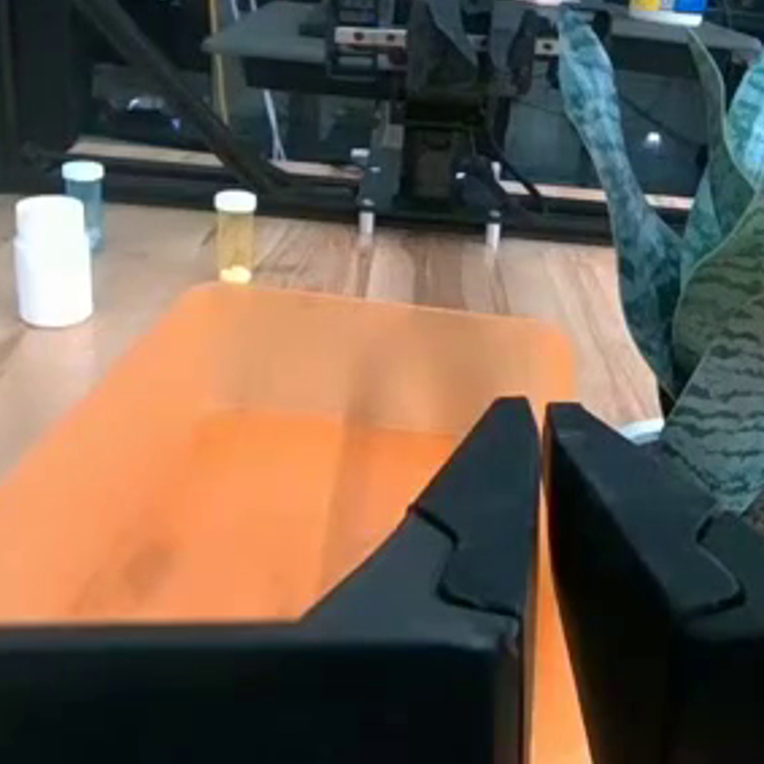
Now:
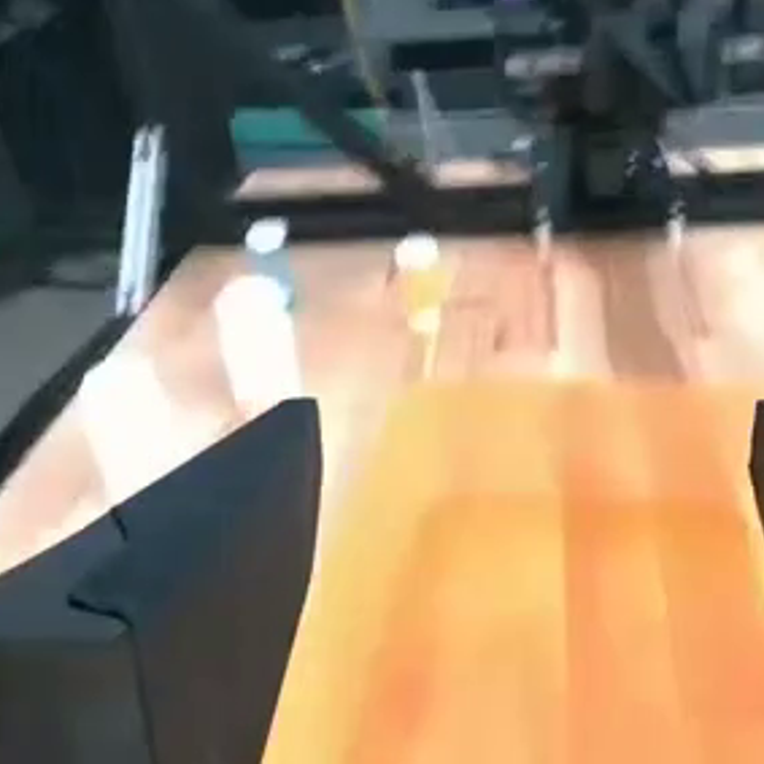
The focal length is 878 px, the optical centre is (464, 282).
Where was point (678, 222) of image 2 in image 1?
[497, 228]
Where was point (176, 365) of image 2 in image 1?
out of view
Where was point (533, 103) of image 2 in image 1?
[368, 66]
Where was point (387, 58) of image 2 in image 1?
[241, 70]
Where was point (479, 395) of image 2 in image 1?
[272, 305]
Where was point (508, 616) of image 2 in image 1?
[269, 512]
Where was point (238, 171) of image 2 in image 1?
[69, 140]
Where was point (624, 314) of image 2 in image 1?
[434, 294]
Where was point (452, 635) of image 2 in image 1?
[206, 523]
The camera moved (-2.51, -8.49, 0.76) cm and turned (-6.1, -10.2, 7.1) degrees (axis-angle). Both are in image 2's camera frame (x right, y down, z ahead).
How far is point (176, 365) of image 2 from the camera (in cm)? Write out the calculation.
Same point in image 1: out of view, so can't triangulate
Estimated depth ≈ 59.9 cm
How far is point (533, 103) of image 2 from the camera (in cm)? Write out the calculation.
Same point in image 1: (368, 66)
Lens distortion: small
Without the rotation = (368, 66) rotated by (6.1, 10.2, -7.1) degrees = (491, -30)
Shift in y = -30 − 103 = -133 px
Pixels from centre = -30 − 282 = -312 px
Depth = (focal length × move down − pixels from centre × move ahead) / shift = (878 × (-8.49) − (-312) × 0.76) / (-133) = (-7454.22 − (-237.12)) / (-133) = -7217.1 / (-133) = 54.3 cm
